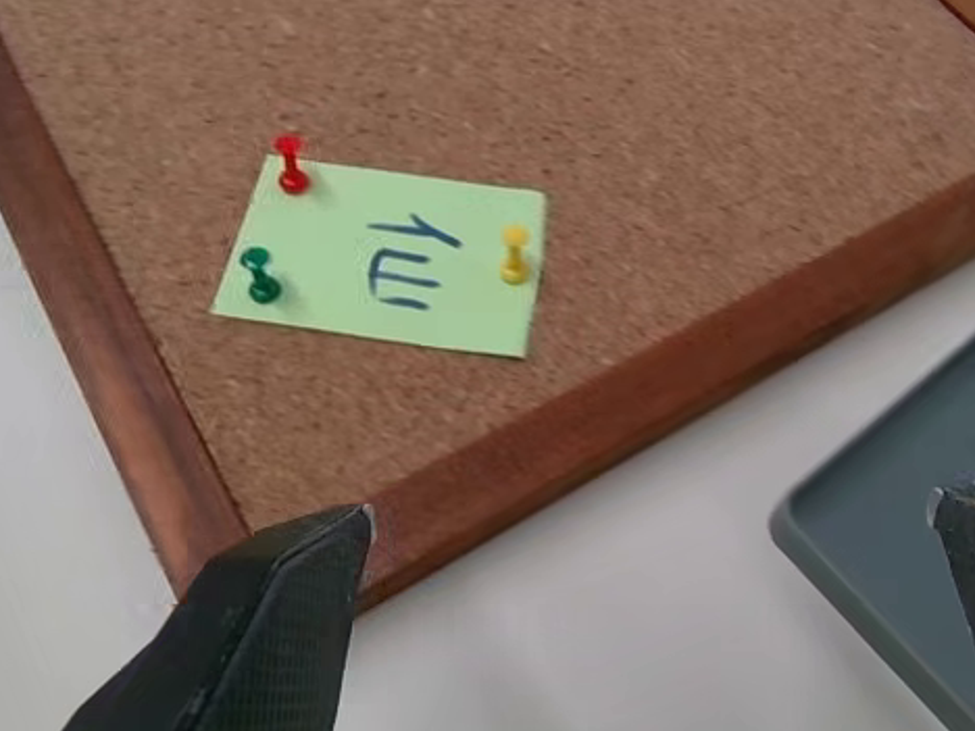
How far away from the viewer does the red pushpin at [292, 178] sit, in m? 0.208 m.
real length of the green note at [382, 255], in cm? 7.5 cm.
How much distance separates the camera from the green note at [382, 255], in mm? 204 mm.
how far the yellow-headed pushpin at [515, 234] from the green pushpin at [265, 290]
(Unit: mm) 61 mm.
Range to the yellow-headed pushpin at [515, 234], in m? 0.198 m.
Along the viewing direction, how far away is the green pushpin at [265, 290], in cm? 19.5 cm.
